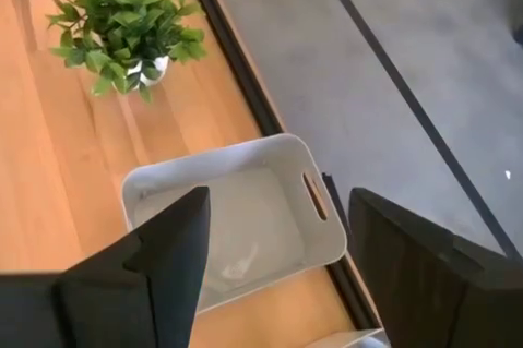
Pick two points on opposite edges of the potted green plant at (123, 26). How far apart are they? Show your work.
Physical size ≈ 14.5 cm
Endpoints: (48, 17), (203, 36)
Size in the image = √((203 - 48)² + (36 - 17)²) = 156 px
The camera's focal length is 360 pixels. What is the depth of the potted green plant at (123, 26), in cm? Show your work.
Distance = focal length × physical size / size in the image = 360 × 14.5 / 156 = 33.5 cm
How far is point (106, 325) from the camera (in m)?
0.046
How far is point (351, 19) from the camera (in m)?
1.884
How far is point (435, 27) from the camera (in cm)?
203.2
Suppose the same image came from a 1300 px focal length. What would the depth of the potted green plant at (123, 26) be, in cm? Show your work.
Distance = focal length × physical size / size in the image = 1300 × 14.5 / 156 = 120.8 cm
